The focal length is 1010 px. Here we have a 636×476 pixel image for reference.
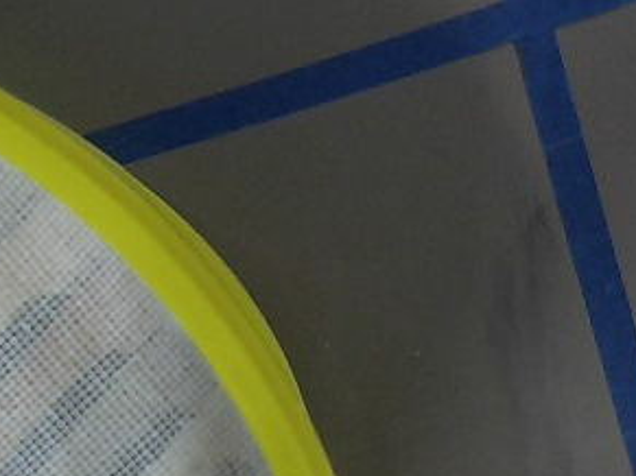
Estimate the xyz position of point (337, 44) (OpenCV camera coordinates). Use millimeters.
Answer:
(5, -46, 248)

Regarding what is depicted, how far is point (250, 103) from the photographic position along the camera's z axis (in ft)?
0.813

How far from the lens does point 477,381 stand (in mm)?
247

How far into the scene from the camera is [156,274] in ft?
0.410

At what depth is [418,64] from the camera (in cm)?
24.8

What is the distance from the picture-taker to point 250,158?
0.248m

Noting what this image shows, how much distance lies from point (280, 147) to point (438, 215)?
4.2 centimetres

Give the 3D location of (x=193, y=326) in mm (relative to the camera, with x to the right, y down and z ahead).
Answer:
(-16, 11, 128)

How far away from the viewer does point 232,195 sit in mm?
247

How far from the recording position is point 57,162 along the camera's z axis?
12.1 cm

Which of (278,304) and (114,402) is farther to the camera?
(278,304)

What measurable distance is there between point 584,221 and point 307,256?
0.220ft

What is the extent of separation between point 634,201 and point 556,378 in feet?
0.152

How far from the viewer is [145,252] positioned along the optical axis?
12.3 cm

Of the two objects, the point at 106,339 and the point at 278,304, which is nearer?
the point at 106,339

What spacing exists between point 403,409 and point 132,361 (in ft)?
0.333

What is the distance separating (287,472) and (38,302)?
59 mm

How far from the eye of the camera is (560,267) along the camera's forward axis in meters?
0.247

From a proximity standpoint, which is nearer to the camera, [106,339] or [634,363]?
[106,339]

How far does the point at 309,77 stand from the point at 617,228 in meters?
0.082

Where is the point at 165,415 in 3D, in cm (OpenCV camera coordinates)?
(-2.5, 2.9, 16.2)
